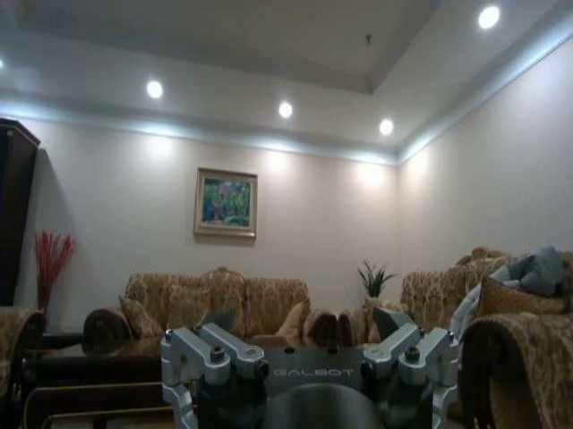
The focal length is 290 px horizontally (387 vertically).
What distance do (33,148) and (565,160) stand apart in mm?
5054

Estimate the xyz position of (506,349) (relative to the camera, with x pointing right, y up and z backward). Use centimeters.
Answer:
(93.7, -42.0, -122.5)

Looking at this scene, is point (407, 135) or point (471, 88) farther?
point (407, 135)

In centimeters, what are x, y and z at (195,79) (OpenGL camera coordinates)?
(-101.7, 115.2, -314.2)

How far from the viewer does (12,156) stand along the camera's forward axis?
9.499 feet

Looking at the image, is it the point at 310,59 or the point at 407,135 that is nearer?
the point at 310,59

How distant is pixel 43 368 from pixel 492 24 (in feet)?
11.849

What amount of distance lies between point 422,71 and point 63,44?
357.6 centimetres

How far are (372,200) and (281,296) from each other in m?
1.782

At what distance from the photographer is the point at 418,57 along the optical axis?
285.6 centimetres

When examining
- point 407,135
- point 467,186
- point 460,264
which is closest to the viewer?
point 460,264

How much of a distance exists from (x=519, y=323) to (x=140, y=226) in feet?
11.524

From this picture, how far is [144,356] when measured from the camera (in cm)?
145.7

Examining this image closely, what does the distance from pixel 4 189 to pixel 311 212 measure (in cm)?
330.4

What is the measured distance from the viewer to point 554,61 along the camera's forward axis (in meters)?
2.356

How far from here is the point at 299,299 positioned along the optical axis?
3384 millimetres

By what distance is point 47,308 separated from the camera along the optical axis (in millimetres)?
2922

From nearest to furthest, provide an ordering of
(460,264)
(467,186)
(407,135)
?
(460,264), (467,186), (407,135)

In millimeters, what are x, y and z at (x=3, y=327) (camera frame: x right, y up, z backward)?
(-1789, -511, -1795)

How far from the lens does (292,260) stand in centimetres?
378.2

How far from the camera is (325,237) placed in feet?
12.935

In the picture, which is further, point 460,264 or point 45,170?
point 45,170

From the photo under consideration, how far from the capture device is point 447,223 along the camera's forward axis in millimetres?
3322
